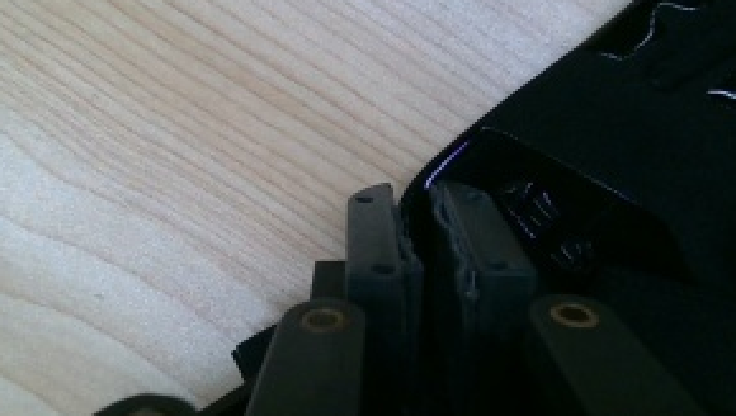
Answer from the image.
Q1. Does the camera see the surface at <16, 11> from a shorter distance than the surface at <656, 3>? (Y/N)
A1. N

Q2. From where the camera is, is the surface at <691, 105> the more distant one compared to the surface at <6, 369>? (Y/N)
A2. N

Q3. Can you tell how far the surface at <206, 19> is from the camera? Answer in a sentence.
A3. The range from the camera to the surface at <206, 19> is 11.4 cm.

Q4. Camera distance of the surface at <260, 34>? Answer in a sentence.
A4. Measured from the camera, the surface at <260, 34> is 11.4 cm away.

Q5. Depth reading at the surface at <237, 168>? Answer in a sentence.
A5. Along the camera's viewing axis, the surface at <237, 168> is 11.5 cm out.

